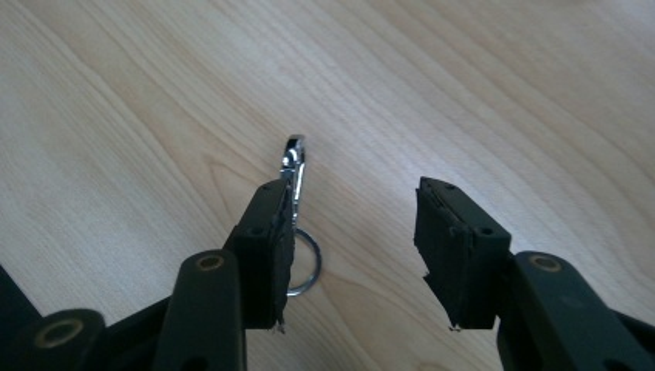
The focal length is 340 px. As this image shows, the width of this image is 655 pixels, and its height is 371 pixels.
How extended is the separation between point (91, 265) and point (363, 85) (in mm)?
150

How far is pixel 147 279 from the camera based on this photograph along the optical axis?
149 mm

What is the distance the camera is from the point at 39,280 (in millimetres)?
150

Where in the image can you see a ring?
(297, 209)

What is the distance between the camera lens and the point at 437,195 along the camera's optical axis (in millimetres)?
90

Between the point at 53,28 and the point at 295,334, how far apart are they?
19.5 centimetres

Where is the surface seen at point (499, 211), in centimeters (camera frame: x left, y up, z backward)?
(-7.7, -1.2, -15.0)

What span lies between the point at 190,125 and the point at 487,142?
0.14 meters

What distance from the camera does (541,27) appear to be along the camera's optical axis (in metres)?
0.16

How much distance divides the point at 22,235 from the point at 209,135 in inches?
3.82

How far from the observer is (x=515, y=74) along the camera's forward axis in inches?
6.31

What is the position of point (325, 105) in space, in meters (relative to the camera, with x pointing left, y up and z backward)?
(0.001, 0.038, -0.160)

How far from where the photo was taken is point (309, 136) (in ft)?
0.52

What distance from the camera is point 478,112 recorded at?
0.517ft

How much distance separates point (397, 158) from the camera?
0.509 ft
